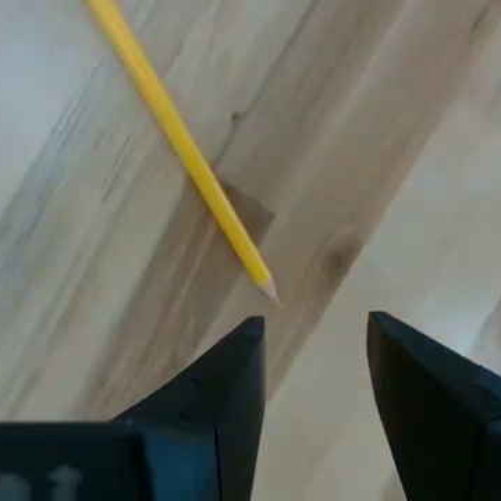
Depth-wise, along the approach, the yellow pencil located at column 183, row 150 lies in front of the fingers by 76 mm.
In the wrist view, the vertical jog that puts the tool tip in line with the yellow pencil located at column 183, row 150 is 34 mm up.
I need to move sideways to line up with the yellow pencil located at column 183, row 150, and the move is 44 mm left.
